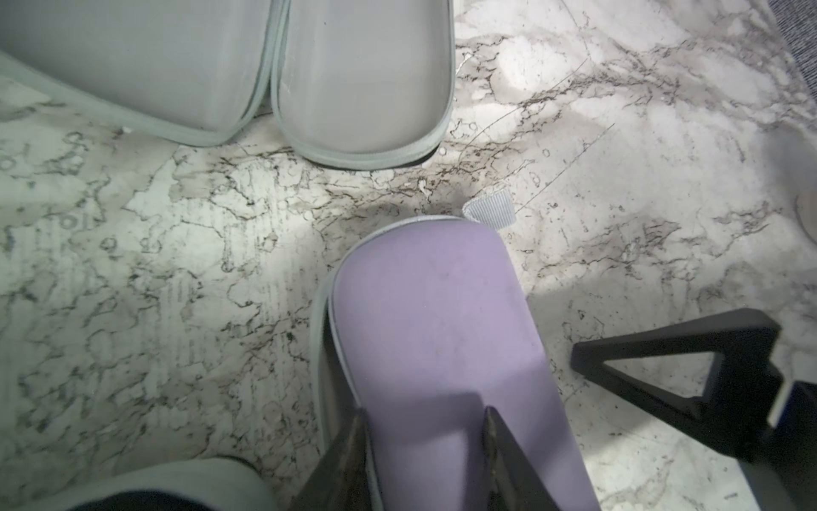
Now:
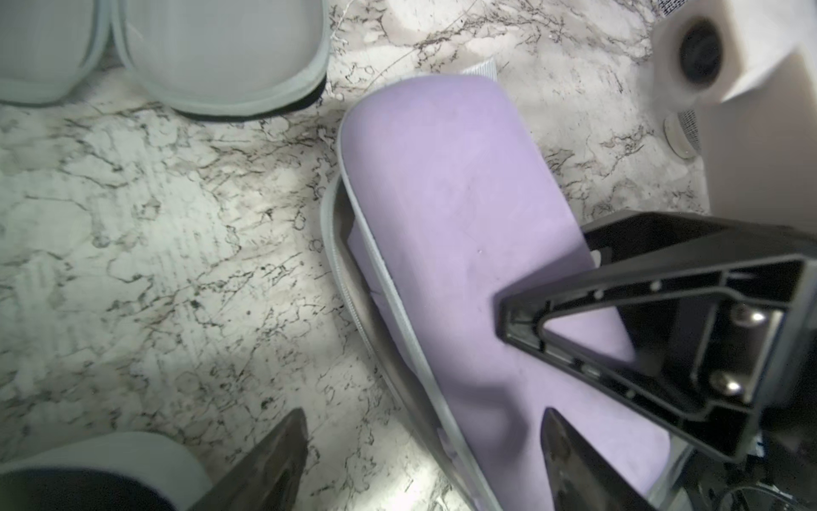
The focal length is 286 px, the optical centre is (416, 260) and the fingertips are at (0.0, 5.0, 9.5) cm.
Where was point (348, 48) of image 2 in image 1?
[456, 105]
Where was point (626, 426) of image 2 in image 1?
out of view
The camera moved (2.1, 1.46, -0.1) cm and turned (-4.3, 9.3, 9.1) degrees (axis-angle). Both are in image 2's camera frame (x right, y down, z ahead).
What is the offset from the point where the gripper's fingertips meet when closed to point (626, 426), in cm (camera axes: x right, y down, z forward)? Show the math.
In image 1: out of view, so can't triangulate
Depth by eye ≈ 10.5 cm
Right of the camera ≈ 7.7 cm
Down from the camera ≈ 5.7 cm
Offset = (right, down, depth) − fingertips = (7.7, 5.7, 10.5) − (0.0, 5.0, 9.5) = (7.7, 0.7, 1.0) cm
Between the fingers? no
